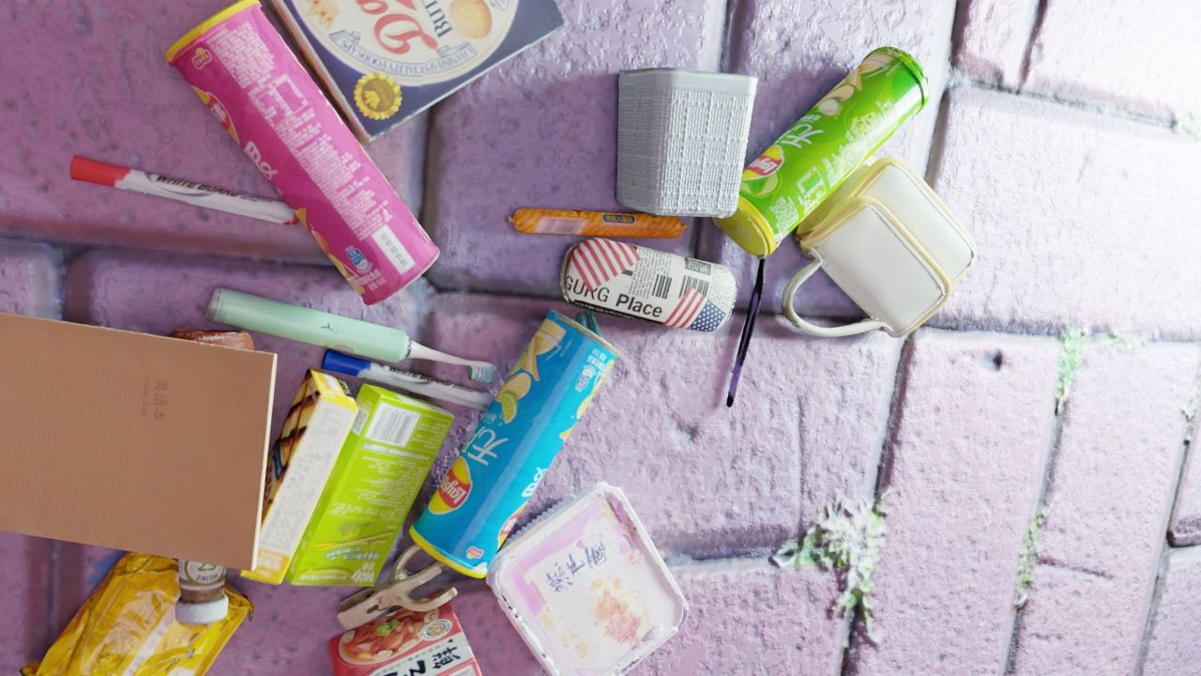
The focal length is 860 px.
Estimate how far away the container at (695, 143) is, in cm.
70.3
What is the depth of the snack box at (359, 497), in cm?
67.0
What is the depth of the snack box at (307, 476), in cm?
63.4
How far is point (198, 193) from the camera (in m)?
0.595
